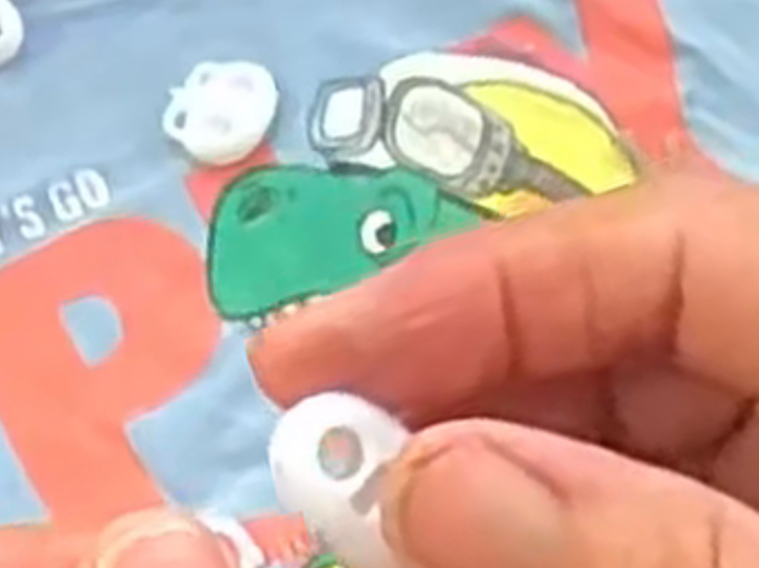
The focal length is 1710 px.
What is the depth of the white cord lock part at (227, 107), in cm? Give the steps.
Opposite edges: (163, 113), (276, 113)
Actual size ≈ 2.2 cm
Size in the image = 276 − 163 = 113 px
Depth = focal length × actual size / size in the image = 1710 × 2.2 / 113 = 33.3 cm
